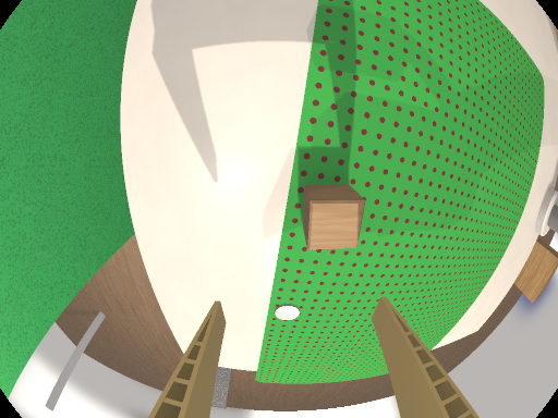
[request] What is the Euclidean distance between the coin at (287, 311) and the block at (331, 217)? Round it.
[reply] Just about 12 centimeters.
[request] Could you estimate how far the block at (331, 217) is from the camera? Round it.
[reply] The depth is 11 centimeters.
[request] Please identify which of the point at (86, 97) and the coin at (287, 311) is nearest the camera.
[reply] I'd say the coin at (287, 311).
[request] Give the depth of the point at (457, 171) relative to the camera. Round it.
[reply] 13 centimeters, roughly.
